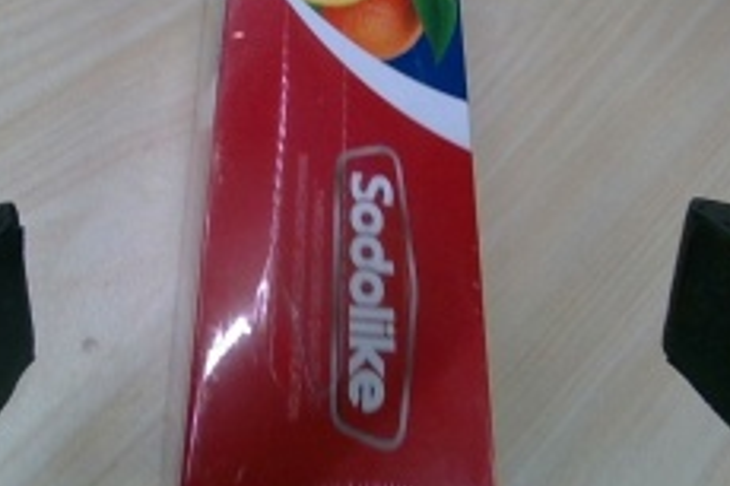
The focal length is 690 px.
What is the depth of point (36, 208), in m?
0.165
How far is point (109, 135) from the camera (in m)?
0.175
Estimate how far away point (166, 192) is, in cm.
17.3
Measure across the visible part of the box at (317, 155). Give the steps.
Physical size ≈ 5.0 cm
Endpoints: (211, 155), (471, 155)
Apparent size = 471 - 211 = 260 px
